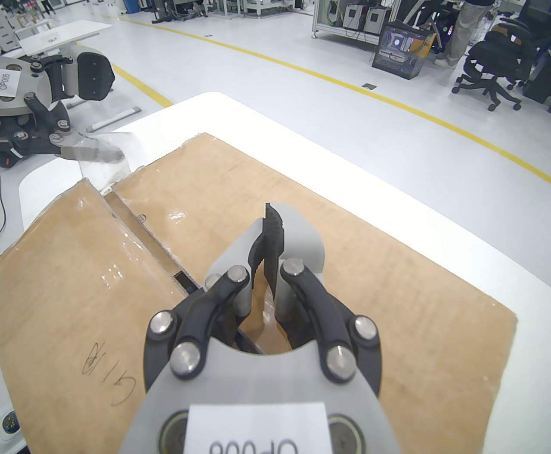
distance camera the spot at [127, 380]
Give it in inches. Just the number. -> 4.1
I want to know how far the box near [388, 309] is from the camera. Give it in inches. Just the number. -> 4.8
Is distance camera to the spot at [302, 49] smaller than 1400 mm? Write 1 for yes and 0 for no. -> 0
